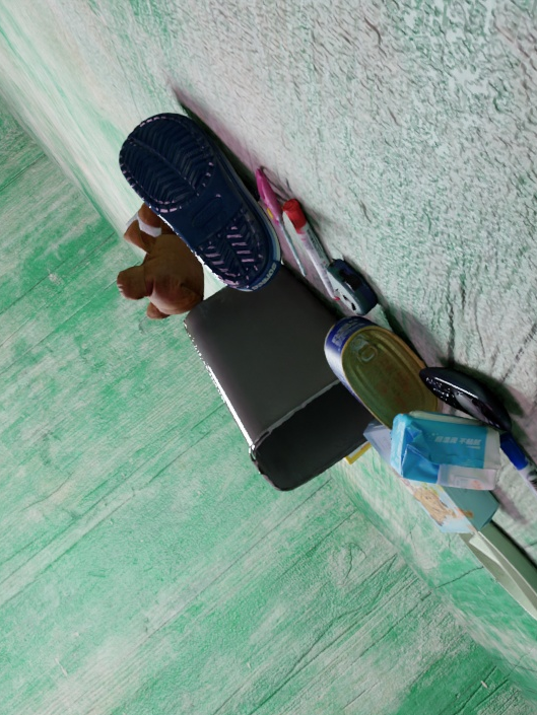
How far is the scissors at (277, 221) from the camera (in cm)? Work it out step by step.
Edges: (257, 168), (303, 275)
Real span across the view ≈ 11.4 cm
Span in the image = √((303 - 257)² + (275 - 168)²) = 116 px
Focal length ≈ 930 px
Depth = focal length · real span / span in the image = 930 · 11.4 / 116 = 91.4 cm
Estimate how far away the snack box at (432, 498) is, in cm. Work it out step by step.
Edges: (364, 433), (494, 514)
Real span across the view ≈ 18.7 cm
Span in the image = √((494 - 364)² + (514 - 433)²) = 153 px
Depth = focal length · real span / span in the image = 930 · 18.7 / 153 = 113.7 cm
